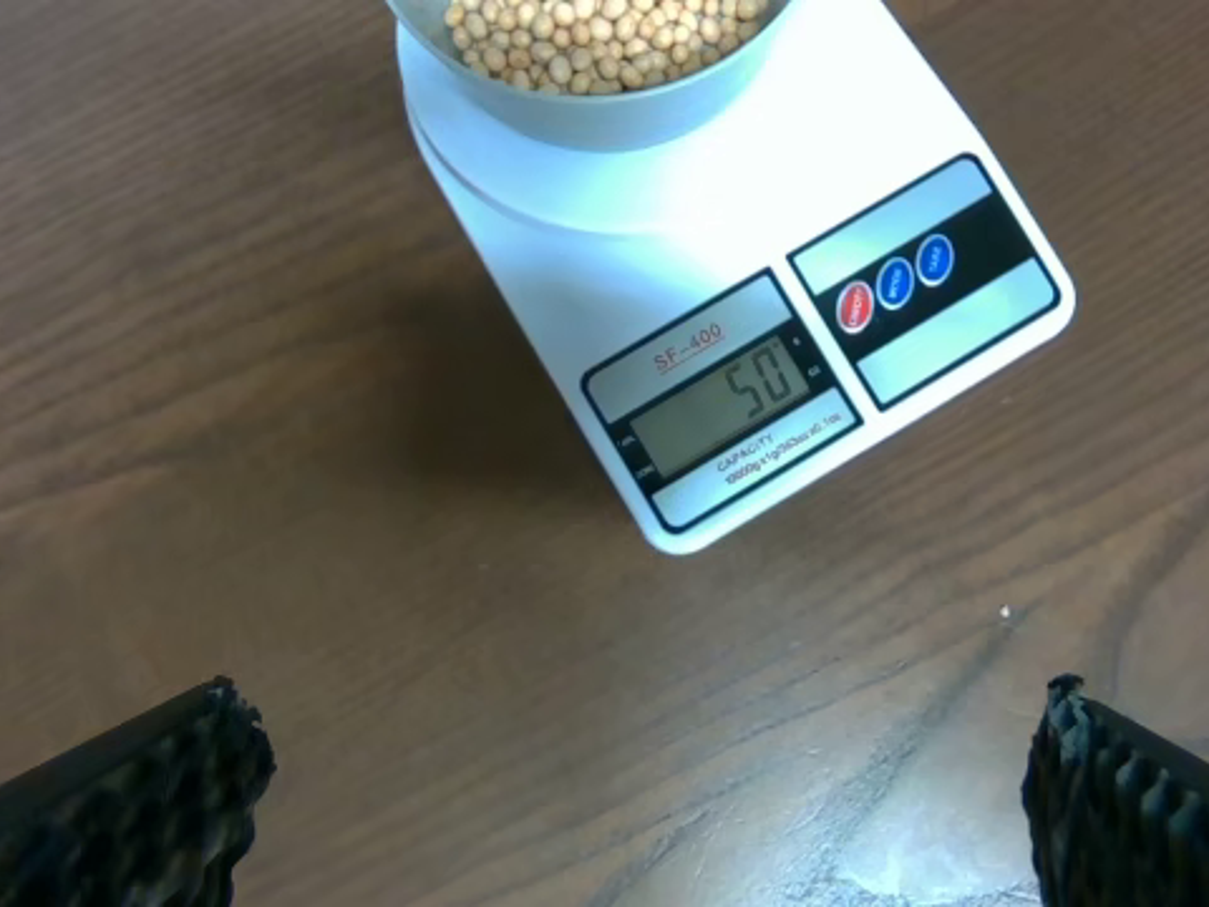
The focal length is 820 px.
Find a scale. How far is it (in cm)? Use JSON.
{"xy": [777, 275], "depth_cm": 24.7}
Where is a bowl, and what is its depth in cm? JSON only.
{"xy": [625, 122], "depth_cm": 20.6}
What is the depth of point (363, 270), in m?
0.276
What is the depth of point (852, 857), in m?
0.238
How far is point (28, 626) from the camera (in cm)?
26.1
